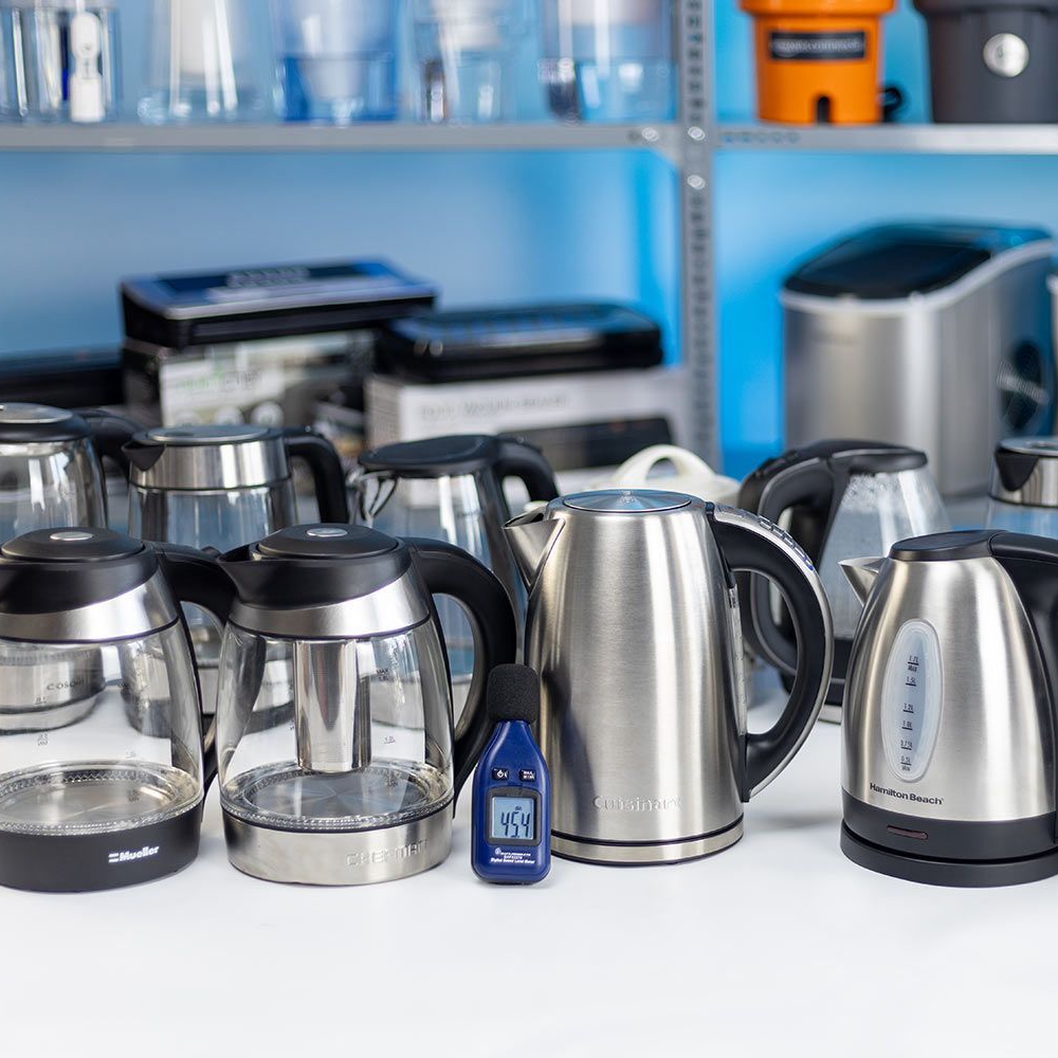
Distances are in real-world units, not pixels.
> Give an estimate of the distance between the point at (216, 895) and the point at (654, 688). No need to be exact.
1ft
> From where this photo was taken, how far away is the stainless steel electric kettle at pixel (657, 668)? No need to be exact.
6ft
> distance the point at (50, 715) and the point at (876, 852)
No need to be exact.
2ft
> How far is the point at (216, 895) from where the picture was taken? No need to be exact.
6ft
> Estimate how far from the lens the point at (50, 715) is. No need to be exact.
6ft
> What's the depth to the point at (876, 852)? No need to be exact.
6ft
